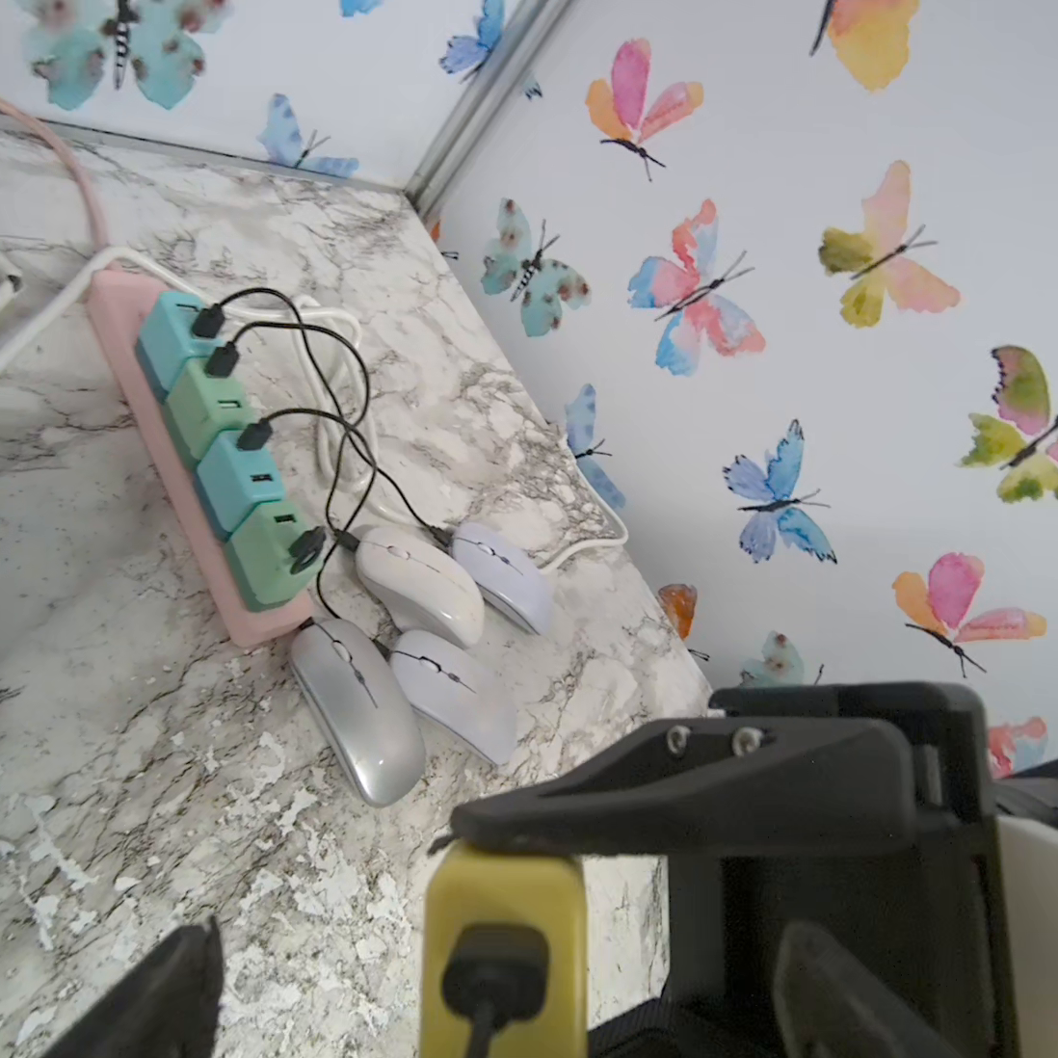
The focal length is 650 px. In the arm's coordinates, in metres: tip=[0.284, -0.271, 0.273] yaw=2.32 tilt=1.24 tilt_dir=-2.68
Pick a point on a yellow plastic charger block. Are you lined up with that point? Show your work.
Yellow plastic charger block: at (501, 1021)
Spot straight below the gripper: (486, 948)
Gap right in the image ≈ 0.003 m
Gap up in the image ≈ -0.008 m
Image right, in the arm's axes = (cos(yaw), sin(yaw)) = (cos(2.32), sin(2.32)) = (-0.681, 0.732)
Image up, in the arm's axes = (-sin(yaw), cos(yaw)) = (-0.732, -0.681)
Move = gap right · image right + gap up · image up = 0.003 · (-0.681, 0.732) + (-0.008) · (-0.732, -0.681) = (0.004, 0.008) m
New position = tip + move = (0.284, -0.271) + (0.004, 0.008) = (0.288, -0.263) m
Length of the move = √(0.004² + 0.008²) = 0.009 m
Lined up (within 0.02 m)? 0.009 < 0.02, so yes
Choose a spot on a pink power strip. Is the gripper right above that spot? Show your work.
Pink power strip: at (257, 622)
Spot straight below the gripper: (486, 948)
Gap right in the image ≈ 0.022 m (measured in the arm's xy plane; from this camera angle, the point appears left of the landing spot)
Gap up in the image ≈ 0.185 m
Image right, in the arm's axes = (cos(yaw), sin(yaw)) = (cos(2.32), sin(2.32)) = (-0.681, 0.732)
Image up, in the arm's axes = (-sin(yaw), cos(yaw)) = (-0.732, -0.681)
Move = gap right · image right + gap up · image up = 0.022 · (-0.681, 0.732) + 0.185 · (-0.732, -0.681) = (-0.150, -0.110) m
New position = tip + move = (0.284, -0.271) + (-0.150, -0.110) = (0.134, -0.381) m
Length of the move = √((-0.150)² + (-0.110)²) = 0.186 m
Lined up (within 0.02 m)? 0.186 ≥ 0.02, so no
